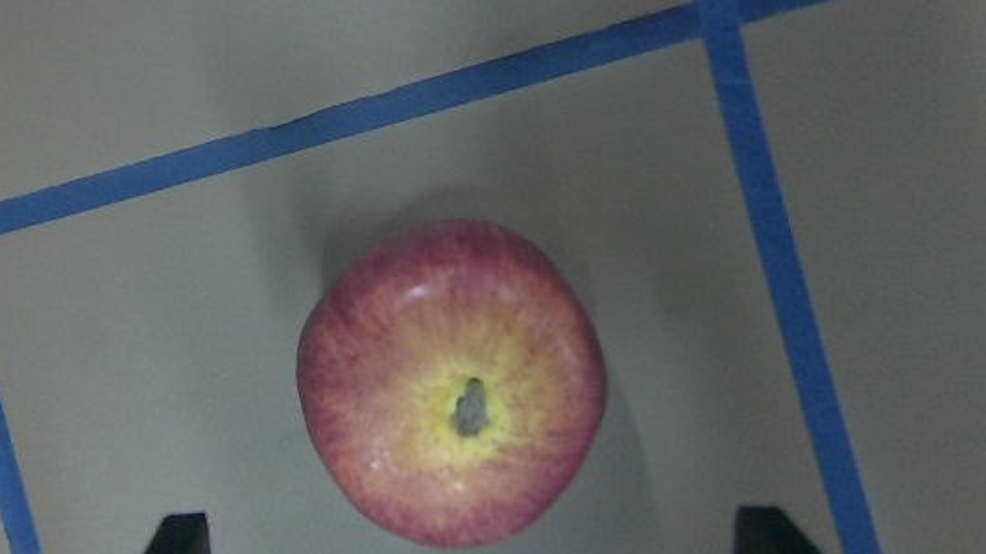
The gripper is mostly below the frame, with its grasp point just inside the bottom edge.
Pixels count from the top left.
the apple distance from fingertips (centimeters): 5.1
